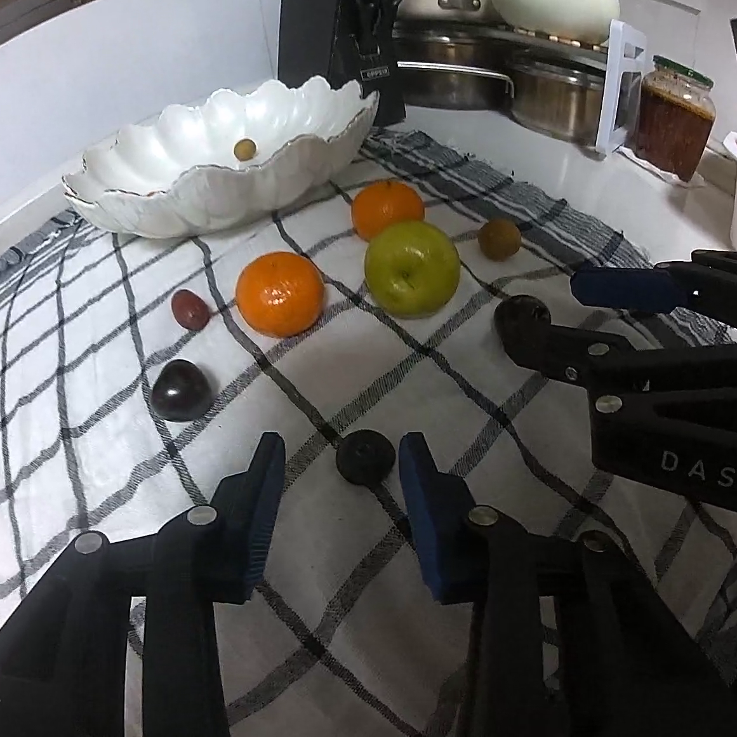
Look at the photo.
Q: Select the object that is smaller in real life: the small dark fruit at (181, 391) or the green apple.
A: the small dark fruit
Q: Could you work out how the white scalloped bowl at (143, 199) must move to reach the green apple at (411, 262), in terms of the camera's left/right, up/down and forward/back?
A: right by 6.0 inches / down by 2.0 inches / back by 1.2 inches
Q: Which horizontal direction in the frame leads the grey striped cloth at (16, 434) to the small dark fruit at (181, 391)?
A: right
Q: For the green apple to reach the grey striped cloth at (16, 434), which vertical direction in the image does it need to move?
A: down
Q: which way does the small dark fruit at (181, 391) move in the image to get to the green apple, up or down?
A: up
